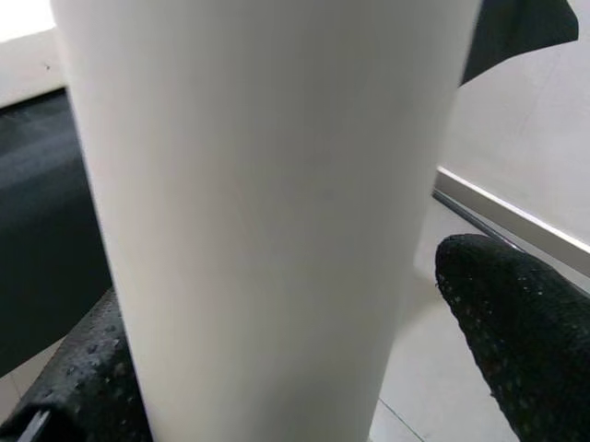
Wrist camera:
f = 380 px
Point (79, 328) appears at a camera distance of 6.4 cm.
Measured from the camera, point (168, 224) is 4.9 cm away.
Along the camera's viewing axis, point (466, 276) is 8.3 cm out.
